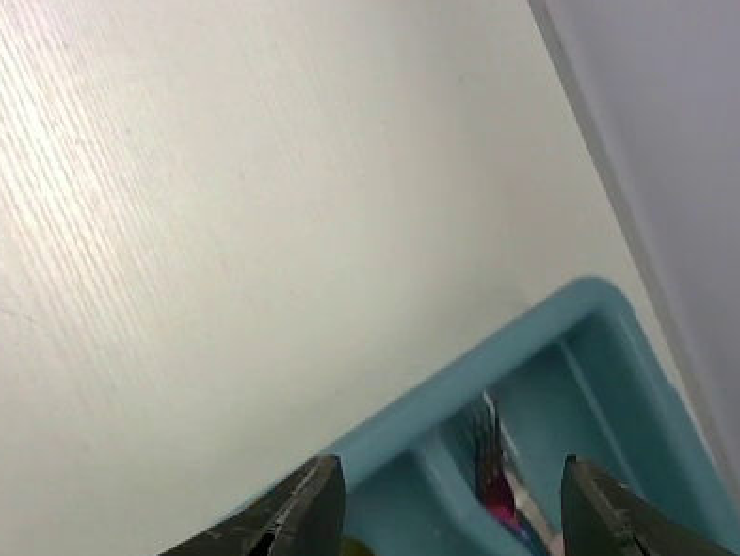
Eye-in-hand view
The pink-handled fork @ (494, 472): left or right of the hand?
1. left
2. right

2

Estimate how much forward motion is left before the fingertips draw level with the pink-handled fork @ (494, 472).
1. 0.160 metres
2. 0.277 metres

1

